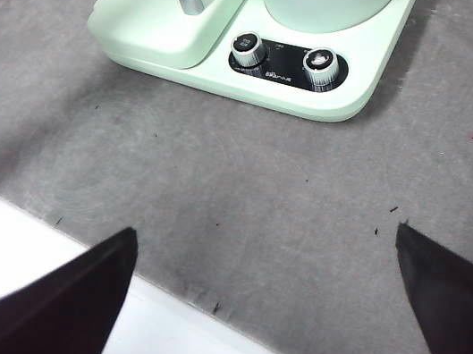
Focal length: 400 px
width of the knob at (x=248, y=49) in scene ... 3.3cm
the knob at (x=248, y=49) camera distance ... 42.1cm
